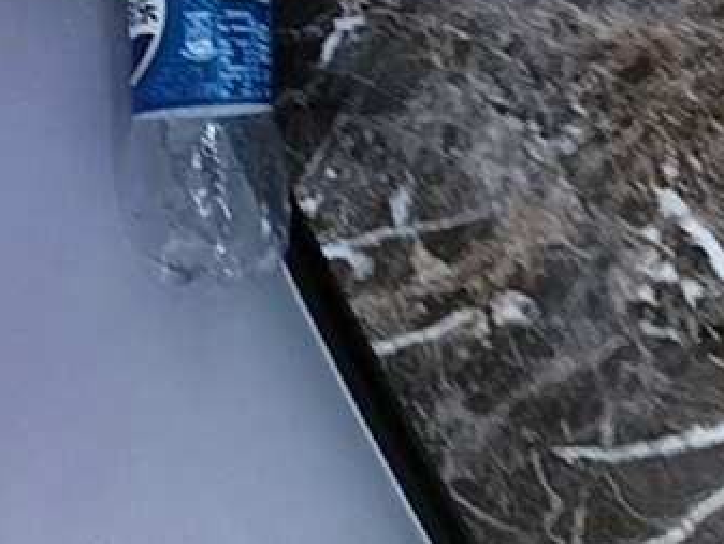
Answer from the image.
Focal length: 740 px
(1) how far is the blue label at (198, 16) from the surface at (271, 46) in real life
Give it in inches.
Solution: 1.4
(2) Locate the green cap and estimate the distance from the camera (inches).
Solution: Not in the image.
